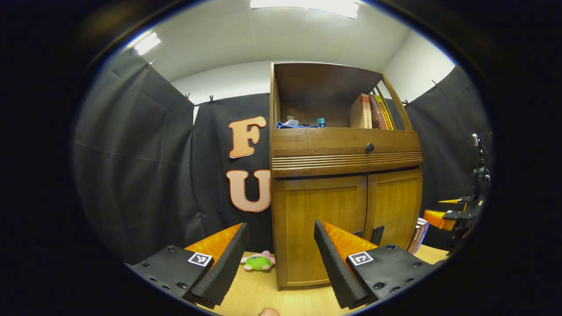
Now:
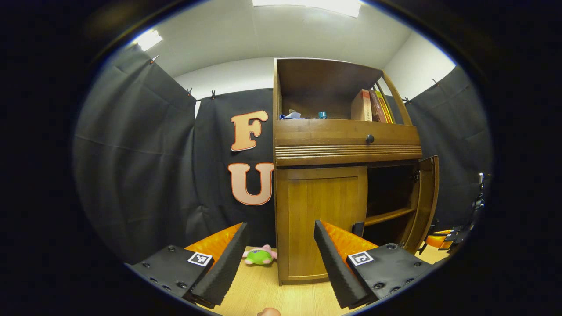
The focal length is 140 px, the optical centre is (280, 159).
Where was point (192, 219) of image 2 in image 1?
[191, 225]
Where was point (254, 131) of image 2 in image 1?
[252, 137]
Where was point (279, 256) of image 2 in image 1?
[277, 263]
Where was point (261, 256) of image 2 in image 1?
[260, 262]
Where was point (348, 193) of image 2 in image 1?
[347, 203]
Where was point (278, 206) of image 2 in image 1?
[275, 216]
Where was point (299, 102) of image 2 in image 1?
[297, 108]
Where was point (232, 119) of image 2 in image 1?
[230, 125]
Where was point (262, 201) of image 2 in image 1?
[260, 208]
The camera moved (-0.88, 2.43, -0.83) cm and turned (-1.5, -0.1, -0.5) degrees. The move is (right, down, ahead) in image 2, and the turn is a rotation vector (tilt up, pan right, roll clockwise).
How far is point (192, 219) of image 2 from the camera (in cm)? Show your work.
Same point in image 1: (191, 225)
Lens distortion: too large to triangulate
Depth by eye ≈ 73.1 cm
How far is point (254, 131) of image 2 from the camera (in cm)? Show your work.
Same point in image 1: (252, 137)
Lens distortion: small
Without the rotation = (252, 137) rotated by (1.5, 0.1, 0.5) degrees = (252, 133)
Parallax in x = 252 − 254 = -2 px, too small to triangulate
Depth by eye ≈ 97.9 cm
